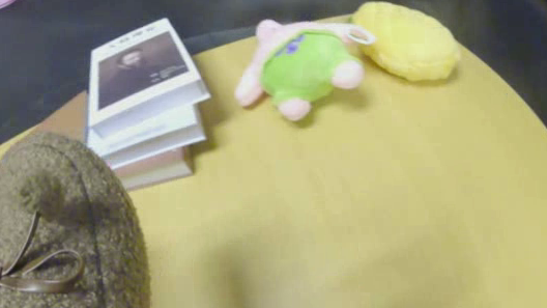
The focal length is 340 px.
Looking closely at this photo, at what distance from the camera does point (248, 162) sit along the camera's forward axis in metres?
0.475

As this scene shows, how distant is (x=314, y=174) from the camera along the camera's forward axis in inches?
17.58

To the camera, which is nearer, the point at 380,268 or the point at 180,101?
the point at 380,268

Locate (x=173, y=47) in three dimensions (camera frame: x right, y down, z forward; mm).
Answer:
(-143, -205, 520)

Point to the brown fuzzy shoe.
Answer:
[55,260]

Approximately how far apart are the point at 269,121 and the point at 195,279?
28.6 cm

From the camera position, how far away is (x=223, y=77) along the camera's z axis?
24.63 inches

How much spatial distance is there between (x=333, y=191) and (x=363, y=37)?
0.289m

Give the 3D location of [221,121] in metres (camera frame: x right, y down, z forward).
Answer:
(-0.080, -0.058, 0.540)

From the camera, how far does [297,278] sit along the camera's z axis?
0.353m

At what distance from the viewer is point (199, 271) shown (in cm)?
37.1

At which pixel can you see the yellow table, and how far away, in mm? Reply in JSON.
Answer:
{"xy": [396, 260], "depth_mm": 353}

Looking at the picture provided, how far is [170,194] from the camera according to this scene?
455mm

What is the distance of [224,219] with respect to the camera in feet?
1.368

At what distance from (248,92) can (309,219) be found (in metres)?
0.246

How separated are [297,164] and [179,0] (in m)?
0.572

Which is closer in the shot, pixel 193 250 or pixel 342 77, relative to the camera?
pixel 193 250

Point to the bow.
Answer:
[8,274]

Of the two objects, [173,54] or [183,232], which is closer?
[183,232]

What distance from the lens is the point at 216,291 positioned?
0.350 metres

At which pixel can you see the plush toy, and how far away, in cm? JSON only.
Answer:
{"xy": [304, 68], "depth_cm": 45.7}
